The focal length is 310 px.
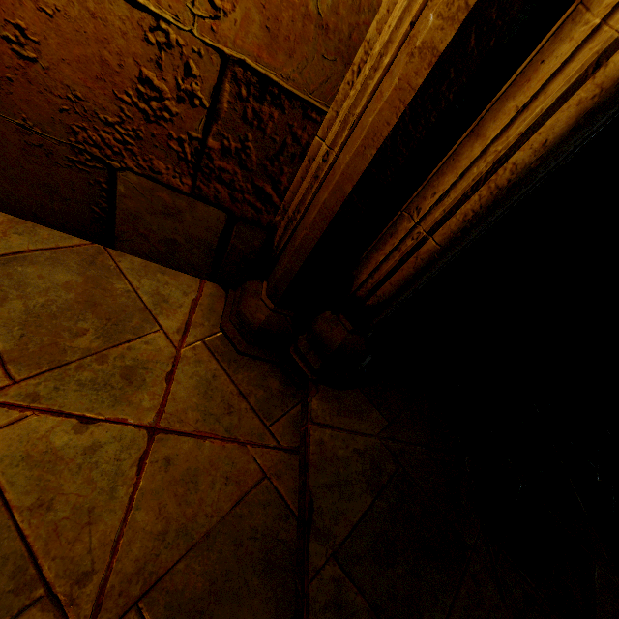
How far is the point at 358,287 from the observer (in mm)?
1541

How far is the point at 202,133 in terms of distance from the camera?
1.30 metres

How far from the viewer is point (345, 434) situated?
1673 millimetres

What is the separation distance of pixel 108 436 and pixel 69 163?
4.00 feet

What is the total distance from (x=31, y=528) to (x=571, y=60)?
2.17 meters

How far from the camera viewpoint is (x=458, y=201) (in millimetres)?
1132

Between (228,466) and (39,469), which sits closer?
(39,469)

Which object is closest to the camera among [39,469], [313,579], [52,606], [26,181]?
[52,606]

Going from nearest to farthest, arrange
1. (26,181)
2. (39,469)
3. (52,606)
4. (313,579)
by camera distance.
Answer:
(52,606), (39,469), (313,579), (26,181)

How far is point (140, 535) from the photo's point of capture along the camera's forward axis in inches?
44.9

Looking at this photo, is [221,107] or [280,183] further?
[280,183]

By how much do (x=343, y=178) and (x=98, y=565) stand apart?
1.61m

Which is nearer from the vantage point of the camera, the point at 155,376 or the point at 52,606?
the point at 52,606

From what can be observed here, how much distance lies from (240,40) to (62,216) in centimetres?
126

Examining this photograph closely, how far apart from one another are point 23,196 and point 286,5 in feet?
4.93

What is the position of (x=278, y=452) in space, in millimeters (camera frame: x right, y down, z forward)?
(-157, 714, 1549)

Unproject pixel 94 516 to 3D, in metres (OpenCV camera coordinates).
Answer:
(-0.77, 0.74, 1.11)

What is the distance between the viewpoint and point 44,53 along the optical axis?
43.4 inches

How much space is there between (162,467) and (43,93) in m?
1.55

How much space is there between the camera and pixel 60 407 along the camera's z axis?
1247mm

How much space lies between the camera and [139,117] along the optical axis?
1.26 metres

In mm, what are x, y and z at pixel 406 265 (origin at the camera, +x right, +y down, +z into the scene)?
(423, -191, 1347)

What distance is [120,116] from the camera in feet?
4.11
